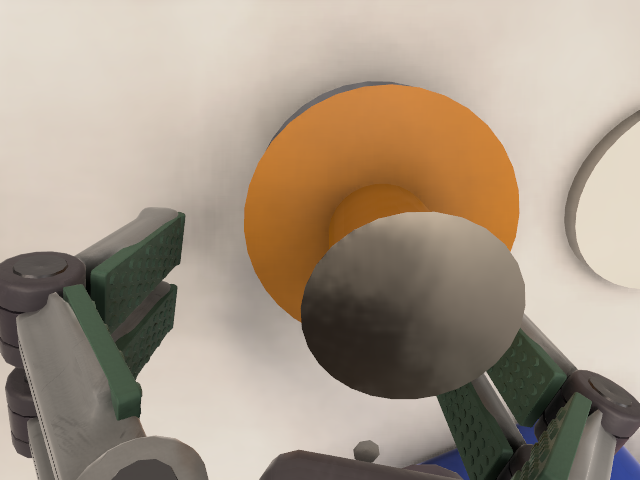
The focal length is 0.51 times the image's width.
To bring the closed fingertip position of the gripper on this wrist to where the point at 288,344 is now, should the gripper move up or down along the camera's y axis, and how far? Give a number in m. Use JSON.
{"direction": "down", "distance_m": 0.034}

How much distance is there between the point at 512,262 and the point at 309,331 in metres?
0.040

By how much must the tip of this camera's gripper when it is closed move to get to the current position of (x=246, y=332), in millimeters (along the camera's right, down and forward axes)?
(-42, 26, 59)

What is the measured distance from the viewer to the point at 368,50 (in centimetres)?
13.8

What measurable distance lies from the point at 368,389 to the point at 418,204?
0.151 feet

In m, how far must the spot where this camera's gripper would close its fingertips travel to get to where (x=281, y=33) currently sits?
0.110

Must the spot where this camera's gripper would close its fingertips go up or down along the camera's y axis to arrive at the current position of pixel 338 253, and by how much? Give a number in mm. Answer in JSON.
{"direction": "up", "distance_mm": 24}

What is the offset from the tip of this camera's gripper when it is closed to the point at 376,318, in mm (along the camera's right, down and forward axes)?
(11, -11, -67)

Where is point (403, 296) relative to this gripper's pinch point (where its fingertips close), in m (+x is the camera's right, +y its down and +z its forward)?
(0.016, -0.015, -0.069)

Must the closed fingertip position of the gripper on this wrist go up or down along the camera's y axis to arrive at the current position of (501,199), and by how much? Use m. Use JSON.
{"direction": "up", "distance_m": 0.038}

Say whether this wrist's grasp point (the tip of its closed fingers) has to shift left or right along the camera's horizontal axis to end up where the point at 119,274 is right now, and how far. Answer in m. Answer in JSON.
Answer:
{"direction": "left", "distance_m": 0.050}

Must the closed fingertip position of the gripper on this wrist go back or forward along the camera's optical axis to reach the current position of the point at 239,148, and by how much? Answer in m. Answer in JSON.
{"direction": "forward", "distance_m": 0.020}

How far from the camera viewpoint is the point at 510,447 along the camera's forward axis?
0.101m

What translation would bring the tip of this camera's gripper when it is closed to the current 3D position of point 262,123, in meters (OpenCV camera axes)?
(-0.025, -0.077, 0.016)

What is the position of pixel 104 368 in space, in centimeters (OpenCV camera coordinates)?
(-3.5, 2.1, 5.6)

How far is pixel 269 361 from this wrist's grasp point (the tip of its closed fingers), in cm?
8.6

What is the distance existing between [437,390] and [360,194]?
5.3 cm

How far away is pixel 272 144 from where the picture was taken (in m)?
0.099

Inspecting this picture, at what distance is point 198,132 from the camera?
152 mm

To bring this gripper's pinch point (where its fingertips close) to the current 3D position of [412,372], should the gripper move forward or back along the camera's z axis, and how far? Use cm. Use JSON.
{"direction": "back", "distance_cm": 6.2}
